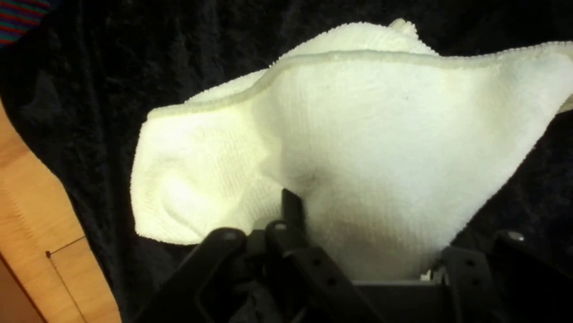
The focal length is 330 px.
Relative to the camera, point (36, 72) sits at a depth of 9.4 in.
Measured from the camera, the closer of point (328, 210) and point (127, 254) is point (328, 210).
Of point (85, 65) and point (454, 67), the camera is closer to point (454, 67).
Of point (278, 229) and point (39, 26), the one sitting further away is point (39, 26).
